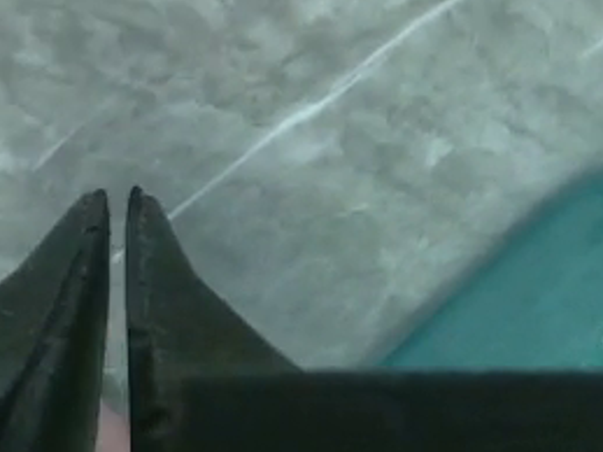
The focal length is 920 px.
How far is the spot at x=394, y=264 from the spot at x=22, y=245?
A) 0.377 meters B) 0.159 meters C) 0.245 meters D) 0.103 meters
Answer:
D
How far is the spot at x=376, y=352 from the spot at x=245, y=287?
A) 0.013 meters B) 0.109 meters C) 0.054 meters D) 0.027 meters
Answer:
C
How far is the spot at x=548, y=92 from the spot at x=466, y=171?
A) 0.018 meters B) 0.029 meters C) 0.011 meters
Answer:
B
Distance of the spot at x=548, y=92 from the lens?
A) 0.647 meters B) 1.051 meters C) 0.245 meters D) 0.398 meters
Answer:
C
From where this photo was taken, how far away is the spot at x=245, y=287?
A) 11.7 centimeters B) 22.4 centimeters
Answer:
B
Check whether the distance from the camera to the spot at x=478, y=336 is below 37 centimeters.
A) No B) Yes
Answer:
B
